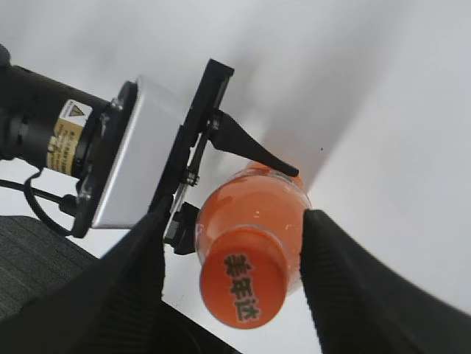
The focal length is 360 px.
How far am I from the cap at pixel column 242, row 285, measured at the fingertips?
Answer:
0.6 in.
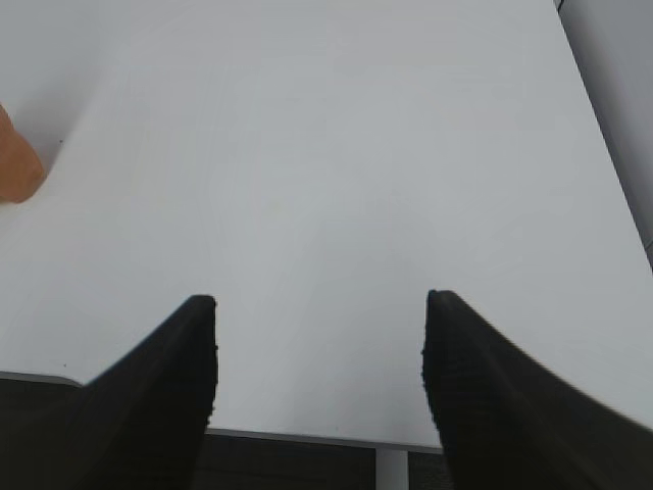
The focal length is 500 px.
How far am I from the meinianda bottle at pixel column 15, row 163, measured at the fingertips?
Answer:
15.2 in.
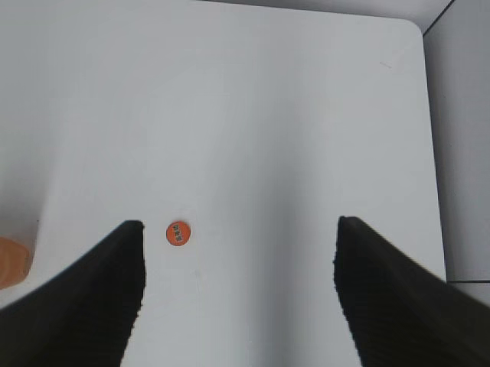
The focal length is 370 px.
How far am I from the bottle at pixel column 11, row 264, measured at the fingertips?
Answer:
15.8 in.
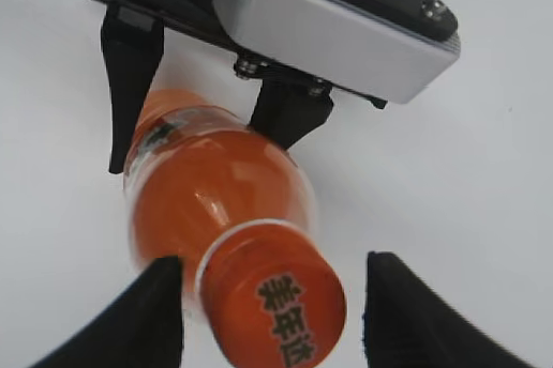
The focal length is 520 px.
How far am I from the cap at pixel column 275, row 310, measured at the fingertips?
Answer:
0.4 in.
